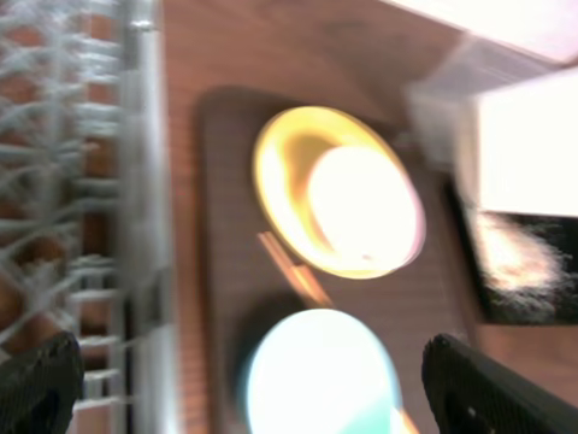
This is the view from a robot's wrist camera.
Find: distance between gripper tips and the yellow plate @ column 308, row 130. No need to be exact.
34 cm, roughly.
